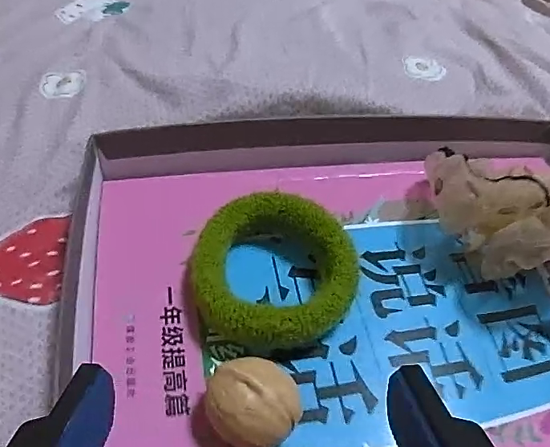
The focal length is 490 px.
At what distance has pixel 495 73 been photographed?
366 mm

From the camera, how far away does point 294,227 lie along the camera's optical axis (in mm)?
224

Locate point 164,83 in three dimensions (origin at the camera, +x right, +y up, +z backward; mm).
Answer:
(-73, 93, -316)

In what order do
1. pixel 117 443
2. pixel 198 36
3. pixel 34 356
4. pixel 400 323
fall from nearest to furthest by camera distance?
pixel 117 443 → pixel 34 356 → pixel 400 323 → pixel 198 36

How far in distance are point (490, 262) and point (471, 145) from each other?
103 millimetres

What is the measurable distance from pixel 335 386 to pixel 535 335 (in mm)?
104

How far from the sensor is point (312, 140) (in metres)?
0.273

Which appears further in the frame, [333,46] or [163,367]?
[333,46]

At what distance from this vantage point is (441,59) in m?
0.377

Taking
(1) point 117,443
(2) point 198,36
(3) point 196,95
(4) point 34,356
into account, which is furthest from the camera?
(2) point 198,36

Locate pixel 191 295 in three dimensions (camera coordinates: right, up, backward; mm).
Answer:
(-37, -32, -213)

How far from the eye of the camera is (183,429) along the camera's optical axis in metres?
0.171

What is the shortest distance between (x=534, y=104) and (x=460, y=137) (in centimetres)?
11.0

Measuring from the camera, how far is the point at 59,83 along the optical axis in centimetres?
31.6

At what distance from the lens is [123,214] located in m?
0.240

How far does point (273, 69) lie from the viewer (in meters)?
0.338

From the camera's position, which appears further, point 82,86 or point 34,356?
point 82,86

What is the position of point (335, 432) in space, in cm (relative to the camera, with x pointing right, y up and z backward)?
(2.3, -7.9, -17.5)

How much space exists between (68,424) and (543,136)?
322mm

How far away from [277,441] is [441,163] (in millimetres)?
151

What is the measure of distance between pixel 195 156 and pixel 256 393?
0.145 metres

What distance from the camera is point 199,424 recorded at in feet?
0.566

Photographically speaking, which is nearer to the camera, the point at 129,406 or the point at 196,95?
the point at 129,406
